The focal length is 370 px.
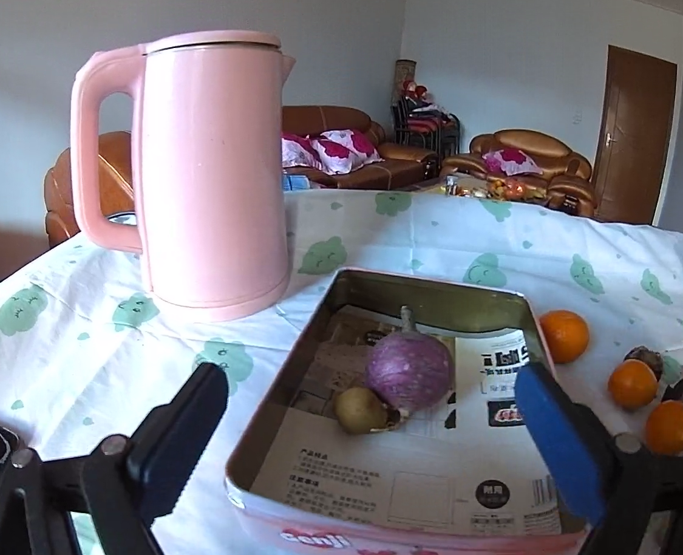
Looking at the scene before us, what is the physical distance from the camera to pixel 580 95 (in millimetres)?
3130

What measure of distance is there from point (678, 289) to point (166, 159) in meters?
0.629

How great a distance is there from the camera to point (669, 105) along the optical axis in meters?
2.549

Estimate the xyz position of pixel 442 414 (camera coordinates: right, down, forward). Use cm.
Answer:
(6.1, 8.6, 21.4)

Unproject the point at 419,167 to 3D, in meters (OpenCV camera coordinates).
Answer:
(0.710, -1.003, 3.242)

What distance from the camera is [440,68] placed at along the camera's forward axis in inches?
155.22

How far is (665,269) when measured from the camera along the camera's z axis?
0.379 m

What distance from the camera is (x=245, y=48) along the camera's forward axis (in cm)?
22.3

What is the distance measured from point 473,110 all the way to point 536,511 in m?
4.559

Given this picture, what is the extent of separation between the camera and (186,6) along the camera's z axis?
1904 millimetres

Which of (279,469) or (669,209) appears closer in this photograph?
(279,469)

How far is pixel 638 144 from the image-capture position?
294.7cm

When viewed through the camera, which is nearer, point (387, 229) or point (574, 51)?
point (387, 229)

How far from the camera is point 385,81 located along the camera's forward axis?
4097 mm

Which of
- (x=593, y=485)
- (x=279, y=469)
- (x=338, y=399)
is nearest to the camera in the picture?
(x=593, y=485)

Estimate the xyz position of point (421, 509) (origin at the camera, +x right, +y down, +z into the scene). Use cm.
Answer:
(3.7, 11.5, 15.5)

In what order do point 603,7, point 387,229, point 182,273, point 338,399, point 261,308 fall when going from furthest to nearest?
1. point 603,7
2. point 387,229
3. point 261,308
4. point 182,273
5. point 338,399

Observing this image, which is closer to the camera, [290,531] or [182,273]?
[290,531]

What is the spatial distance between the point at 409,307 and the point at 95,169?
27.9 cm

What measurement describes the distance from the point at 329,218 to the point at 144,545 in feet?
1.299

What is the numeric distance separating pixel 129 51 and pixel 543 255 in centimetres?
47.7

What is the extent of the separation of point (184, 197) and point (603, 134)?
4448mm

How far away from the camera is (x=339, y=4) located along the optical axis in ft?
9.941
